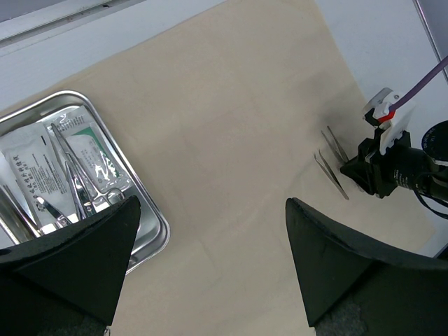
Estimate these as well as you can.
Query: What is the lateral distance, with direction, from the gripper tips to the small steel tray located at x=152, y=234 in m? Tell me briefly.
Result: 0.095 m to the left, more or less.
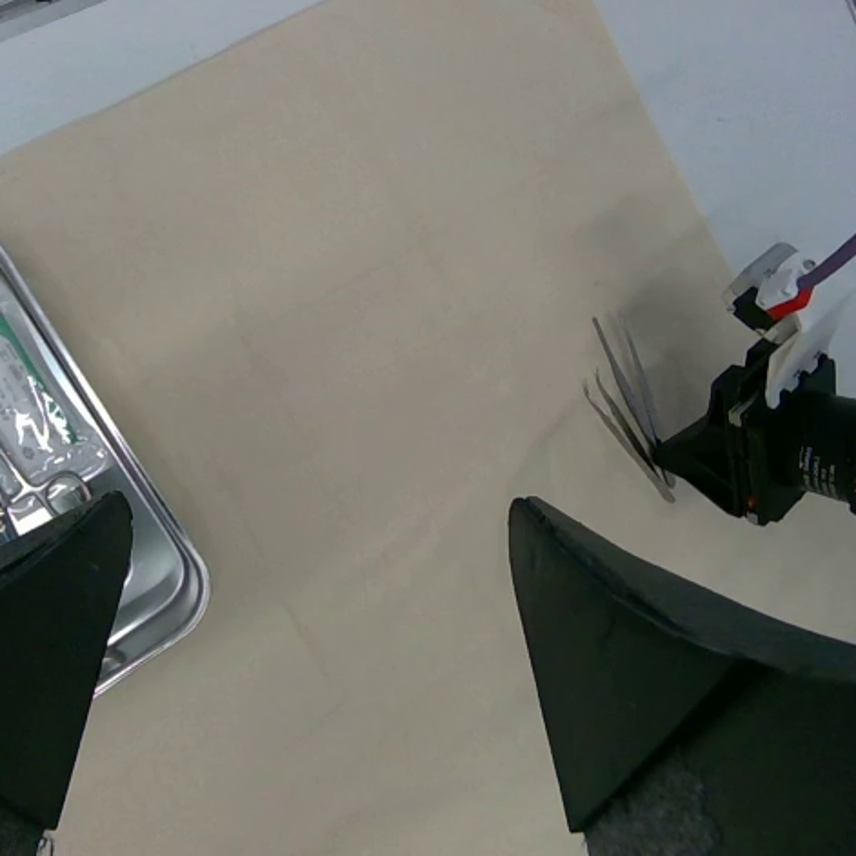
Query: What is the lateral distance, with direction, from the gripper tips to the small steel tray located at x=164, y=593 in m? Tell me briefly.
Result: 0.095 m to the left, more or less.
